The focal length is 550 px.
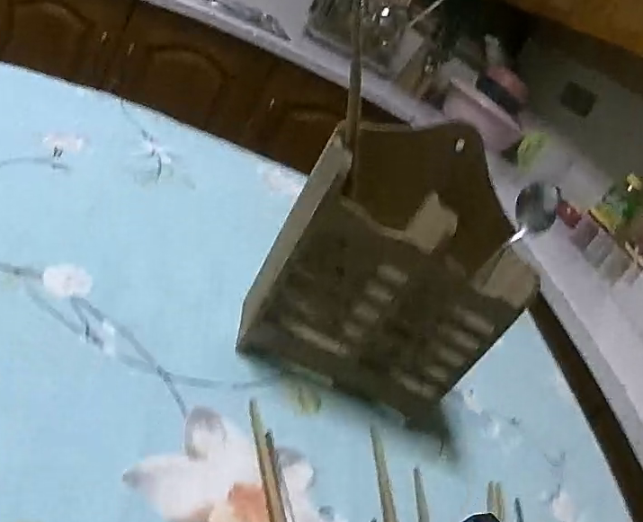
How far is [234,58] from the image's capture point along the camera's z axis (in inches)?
48.24

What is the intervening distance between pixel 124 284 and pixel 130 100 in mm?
1040

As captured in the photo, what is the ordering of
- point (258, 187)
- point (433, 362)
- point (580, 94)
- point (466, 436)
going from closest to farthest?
point (433, 362), point (466, 436), point (258, 187), point (580, 94)

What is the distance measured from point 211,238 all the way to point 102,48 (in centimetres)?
95.8

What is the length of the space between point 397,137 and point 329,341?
0.442 ft

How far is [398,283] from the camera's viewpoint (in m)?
0.32

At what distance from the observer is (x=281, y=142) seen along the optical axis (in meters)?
1.36

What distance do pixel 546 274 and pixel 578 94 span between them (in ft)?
3.83

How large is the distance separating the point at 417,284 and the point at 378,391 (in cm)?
8.4

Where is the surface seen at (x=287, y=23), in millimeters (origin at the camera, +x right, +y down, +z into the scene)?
(-81, -772, 1684)

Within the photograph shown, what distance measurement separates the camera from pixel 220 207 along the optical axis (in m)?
0.48

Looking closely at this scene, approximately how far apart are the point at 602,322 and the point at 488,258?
0.50 m

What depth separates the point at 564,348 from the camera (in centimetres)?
69.9

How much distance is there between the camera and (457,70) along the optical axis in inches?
71.73

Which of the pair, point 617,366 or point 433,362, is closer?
point 433,362

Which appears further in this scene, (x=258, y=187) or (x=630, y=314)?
(x=630, y=314)

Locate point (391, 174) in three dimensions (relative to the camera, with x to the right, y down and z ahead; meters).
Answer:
(0.045, -0.055, 0.350)

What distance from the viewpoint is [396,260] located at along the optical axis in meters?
0.31

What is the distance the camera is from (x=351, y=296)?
323 mm

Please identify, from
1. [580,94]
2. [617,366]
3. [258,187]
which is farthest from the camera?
[580,94]

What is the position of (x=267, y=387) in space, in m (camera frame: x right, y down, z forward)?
(-0.032, 0.075, 0.324)

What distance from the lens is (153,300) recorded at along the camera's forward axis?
33.1 centimetres

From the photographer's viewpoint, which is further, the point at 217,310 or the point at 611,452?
the point at 611,452
